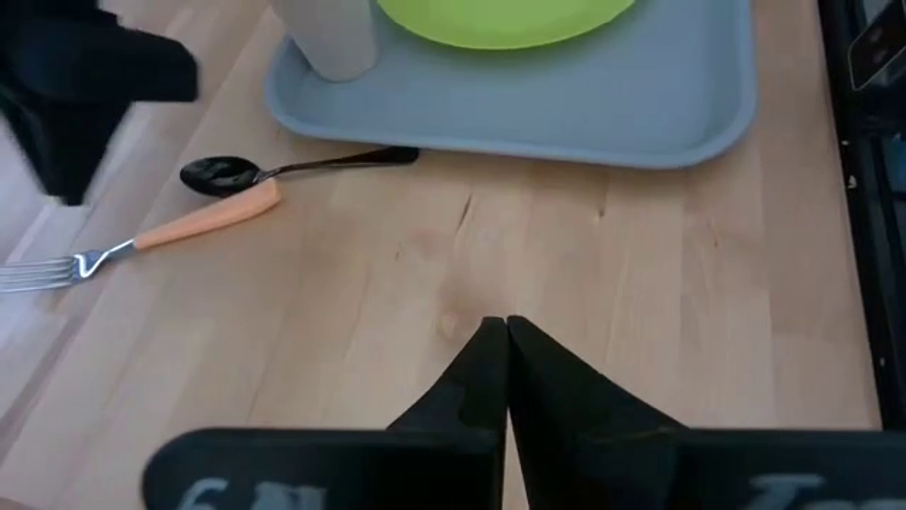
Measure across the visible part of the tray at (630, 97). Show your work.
True size ≈ 35.5 cm
Opposite edges: (265, 84), (755, 84)
Size in pixels = 755 - 265 = 490 px
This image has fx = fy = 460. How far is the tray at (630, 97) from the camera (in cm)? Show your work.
Depth = focal length × true size / size in pixels = 460 × 35.5 / 490 = 33.3 cm
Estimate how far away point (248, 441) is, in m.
0.035
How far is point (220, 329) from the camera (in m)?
0.291
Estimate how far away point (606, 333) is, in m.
0.265
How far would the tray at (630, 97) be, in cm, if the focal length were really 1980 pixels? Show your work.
Depth = focal length × true size / size in pixels = 1980 × 35.5 / 490 = 143.4 cm
